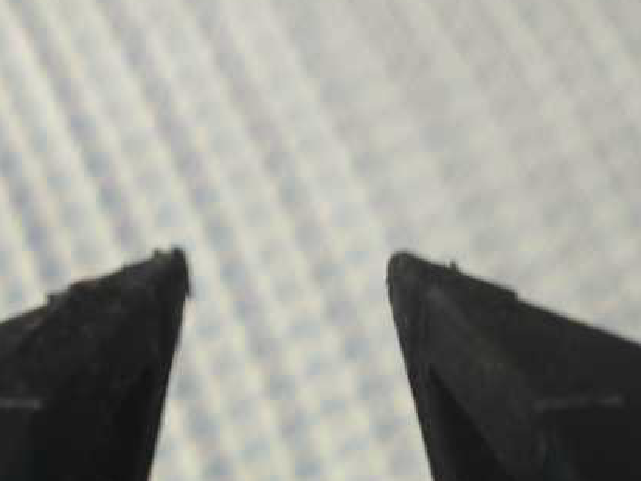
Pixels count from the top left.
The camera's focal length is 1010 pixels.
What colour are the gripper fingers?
The gripper fingers are black or very dark grey.

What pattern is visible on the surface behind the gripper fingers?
The surface shows a blurred, grid-like checked pattern.

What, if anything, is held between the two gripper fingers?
Nothing is held between the gripper fingers.

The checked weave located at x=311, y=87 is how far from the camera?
34.9 centimeters

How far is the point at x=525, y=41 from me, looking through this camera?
35.9 centimeters

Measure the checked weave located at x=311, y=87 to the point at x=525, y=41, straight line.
7.8 centimeters

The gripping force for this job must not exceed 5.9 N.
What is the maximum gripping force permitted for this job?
The maximum permitted gripping force is 5.9 N.

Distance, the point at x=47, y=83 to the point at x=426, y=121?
13.1 centimeters

